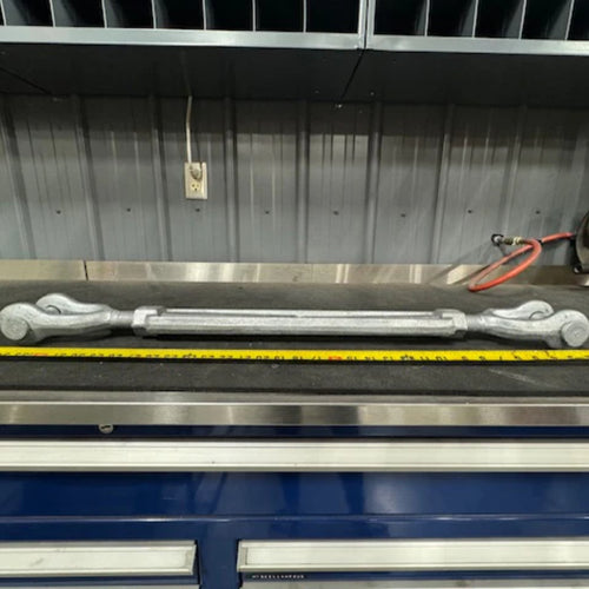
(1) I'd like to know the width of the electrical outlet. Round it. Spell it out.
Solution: Six centimetres.
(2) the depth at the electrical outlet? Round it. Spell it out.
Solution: One hundred twenty-six centimetres.
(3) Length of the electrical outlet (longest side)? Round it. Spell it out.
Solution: Eleven centimetres.
